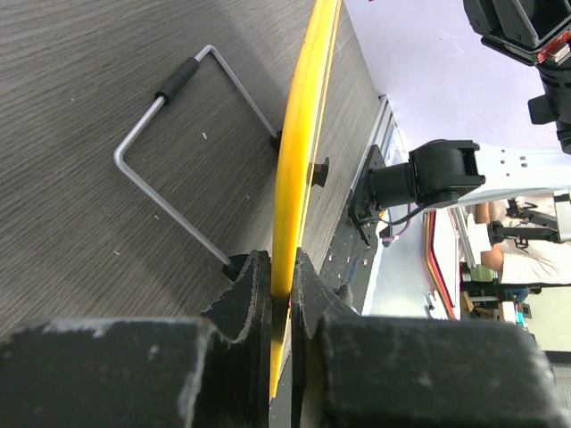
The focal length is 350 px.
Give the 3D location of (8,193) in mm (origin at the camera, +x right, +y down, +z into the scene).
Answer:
(-125, -10, 156)

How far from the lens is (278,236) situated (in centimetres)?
9.0

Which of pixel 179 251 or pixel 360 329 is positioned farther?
pixel 179 251

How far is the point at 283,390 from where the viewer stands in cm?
29.1

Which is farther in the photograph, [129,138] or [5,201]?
[129,138]

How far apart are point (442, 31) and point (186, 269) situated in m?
0.653

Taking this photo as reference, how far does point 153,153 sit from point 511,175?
1.453ft

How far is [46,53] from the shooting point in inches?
7.13

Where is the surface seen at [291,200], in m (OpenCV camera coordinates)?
(0.001, -0.004, 0.082)

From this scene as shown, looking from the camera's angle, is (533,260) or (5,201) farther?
(533,260)

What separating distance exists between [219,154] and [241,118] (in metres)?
0.053

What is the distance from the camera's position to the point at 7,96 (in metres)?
0.163

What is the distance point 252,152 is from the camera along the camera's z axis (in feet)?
1.047

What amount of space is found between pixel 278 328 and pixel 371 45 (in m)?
0.715

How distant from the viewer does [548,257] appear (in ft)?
4.641

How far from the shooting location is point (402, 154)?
0.785 metres

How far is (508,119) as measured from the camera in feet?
2.272
